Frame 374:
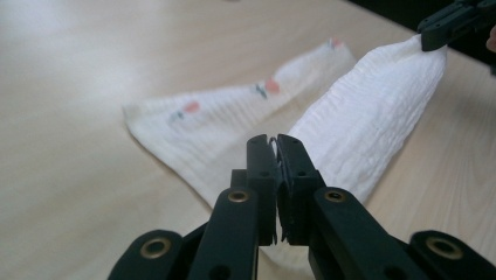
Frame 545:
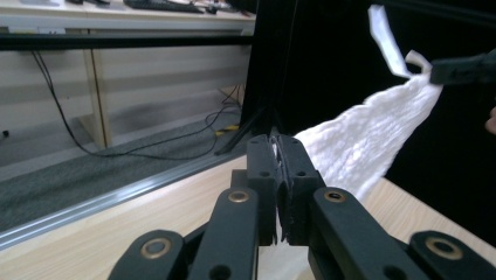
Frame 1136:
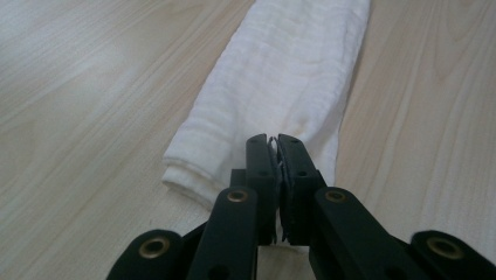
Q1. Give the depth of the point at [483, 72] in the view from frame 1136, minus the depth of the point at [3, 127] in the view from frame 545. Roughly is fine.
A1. -94 centimeters

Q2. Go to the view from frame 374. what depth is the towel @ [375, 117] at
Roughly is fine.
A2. 18 centimeters

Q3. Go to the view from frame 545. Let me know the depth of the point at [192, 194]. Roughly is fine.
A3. 47 centimeters

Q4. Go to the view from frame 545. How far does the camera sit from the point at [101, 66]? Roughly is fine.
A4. 124 centimeters

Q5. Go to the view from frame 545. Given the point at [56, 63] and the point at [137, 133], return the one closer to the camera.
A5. the point at [56, 63]

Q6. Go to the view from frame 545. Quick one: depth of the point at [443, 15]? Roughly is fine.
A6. 85 centimeters

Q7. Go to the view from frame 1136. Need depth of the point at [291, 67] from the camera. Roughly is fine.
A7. 15 centimeters

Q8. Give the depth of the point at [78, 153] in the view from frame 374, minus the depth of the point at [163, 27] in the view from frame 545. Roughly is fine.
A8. -91 centimeters

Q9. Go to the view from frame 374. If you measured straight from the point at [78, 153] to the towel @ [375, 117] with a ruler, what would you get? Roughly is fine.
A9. 22 centimeters

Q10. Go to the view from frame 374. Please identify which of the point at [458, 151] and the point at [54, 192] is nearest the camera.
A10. the point at [54, 192]

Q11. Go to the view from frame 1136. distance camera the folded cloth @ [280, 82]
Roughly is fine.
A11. 14 centimeters

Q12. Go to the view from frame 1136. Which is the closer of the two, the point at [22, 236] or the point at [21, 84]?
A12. the point at [22, 236]

